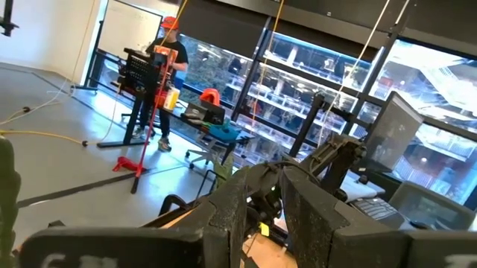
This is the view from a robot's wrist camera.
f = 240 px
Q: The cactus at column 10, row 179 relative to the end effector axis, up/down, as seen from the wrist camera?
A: 0.045 meters down.
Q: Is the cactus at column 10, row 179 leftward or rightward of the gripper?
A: Left.
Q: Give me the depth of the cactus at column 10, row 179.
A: Roughly 0.196 meters.
